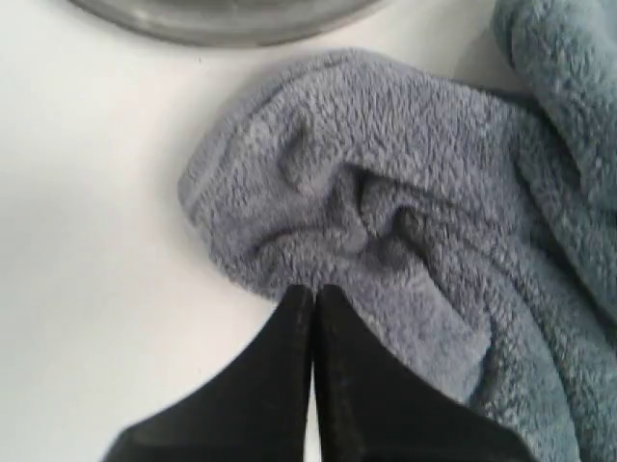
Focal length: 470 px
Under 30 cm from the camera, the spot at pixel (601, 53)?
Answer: yes
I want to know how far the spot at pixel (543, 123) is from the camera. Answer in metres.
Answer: 0.161 m
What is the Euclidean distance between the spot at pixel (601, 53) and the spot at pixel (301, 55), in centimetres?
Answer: 11.7 cm
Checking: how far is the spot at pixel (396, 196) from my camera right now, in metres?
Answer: 0.186 m
